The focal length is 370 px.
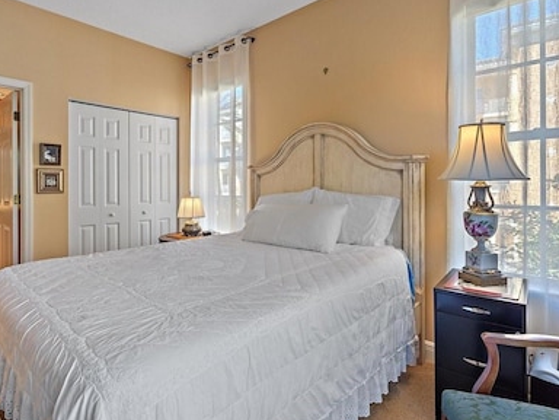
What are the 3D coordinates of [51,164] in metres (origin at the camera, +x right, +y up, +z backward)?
(-2.25, 0.46, -3.54)

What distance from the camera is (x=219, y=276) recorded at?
74.3 inches

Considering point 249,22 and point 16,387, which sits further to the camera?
point 249,22

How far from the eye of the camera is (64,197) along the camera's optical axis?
12.0 ft

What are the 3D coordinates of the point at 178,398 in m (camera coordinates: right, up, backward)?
(-0.28, -0.51, -1.03)

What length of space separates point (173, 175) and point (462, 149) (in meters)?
3.54

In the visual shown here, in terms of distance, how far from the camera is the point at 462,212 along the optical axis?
2464mm

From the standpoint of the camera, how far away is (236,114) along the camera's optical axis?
3.98 meters

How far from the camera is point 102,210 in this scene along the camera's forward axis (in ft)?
13.1

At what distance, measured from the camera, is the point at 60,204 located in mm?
3638

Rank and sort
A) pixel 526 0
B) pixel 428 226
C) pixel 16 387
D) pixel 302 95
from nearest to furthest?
pixel 16 387, pixel 526 0, pixel 428 226, pixel 302 95

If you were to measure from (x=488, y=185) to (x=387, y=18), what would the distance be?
1.55 meters

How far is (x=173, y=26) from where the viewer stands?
146 inches

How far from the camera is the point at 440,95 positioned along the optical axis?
256 cm

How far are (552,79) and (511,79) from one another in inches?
7.9

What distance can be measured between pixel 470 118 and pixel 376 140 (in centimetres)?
74

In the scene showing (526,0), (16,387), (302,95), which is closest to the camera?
(16,387)

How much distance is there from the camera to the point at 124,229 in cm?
418

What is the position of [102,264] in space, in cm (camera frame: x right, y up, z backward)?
(-102, -30, -210)

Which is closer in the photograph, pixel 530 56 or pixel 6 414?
pixel 6 414

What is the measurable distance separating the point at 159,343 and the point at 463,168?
1.73 m

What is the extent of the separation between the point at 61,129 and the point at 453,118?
3550 millimetres

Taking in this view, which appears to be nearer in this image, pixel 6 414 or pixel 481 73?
pixel 6 414
